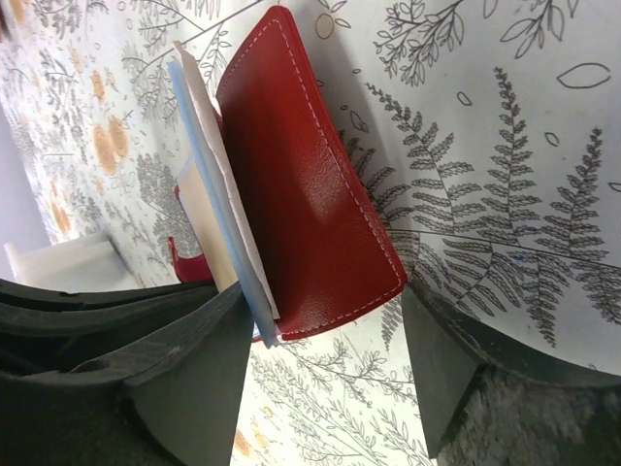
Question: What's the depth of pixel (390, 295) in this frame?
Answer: About 0.129m.

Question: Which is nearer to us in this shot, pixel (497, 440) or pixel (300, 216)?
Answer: Pixel (497, 440).

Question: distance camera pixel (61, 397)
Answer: About 0.046m.

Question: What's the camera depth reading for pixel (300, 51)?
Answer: About 0.133m.

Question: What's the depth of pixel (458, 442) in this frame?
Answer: About 0.086m.

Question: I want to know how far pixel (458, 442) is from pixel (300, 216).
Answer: About 0.080m.

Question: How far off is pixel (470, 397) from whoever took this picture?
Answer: About 0.079m.

